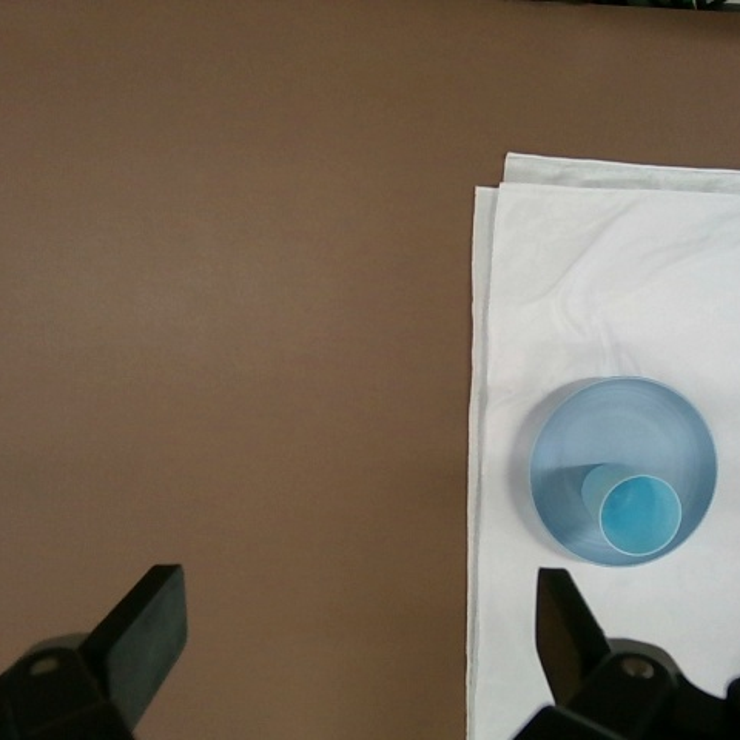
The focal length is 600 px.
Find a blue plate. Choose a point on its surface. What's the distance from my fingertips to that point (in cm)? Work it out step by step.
Where the fingertips would meet: at (360, 602), depth ≈ 16.4 cm
Blue plate: at (631, 423), depth ≈ 62.5 cm
Ahead = object depth - fingertip depth = 62.5 - 16.4 = 46.1 cm
Right of the fingertips ≈ 25.5 cm
Down from the fingertips ≈ -1.3 cm
Total distance = sqrt(ahead^2 + right^2 + down^2) = sqrt(46.1^2 + 25.5^2 + (-1.3)^2) = 52.7 cm
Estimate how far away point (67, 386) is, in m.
0.61
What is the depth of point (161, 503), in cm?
61.8
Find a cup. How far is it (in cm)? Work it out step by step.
Position in the image: (634, 507)
Opposite edges: (614, 548), (642, 473)
Size in pixels = sqrt((642 - 614)^2 + (548 - 473)^2) = 80 px
Real size ≈ 7.8 cm
Depth = focal length * real size / size in pixels = 600 * 7.8 / 80 = 58.5 cm
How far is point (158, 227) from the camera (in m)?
0.60
